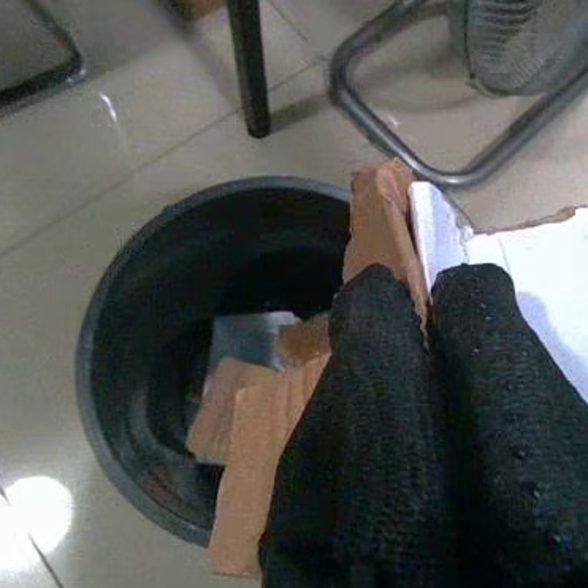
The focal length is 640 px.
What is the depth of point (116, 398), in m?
0.463
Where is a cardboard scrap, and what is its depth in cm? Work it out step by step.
Pixel: (208, 435)
Endpoints: (194, 453), (253, 365)
Apparent size = √((253 - 194)² + (453 - 365)²) = 106 px
Physical size ≈ 9.5 cm
Depth = focal length · physical size / apparent size = 640 · 9.5 / 106 = 57.4 cm
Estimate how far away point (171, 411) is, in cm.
61.3
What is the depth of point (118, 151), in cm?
75.1
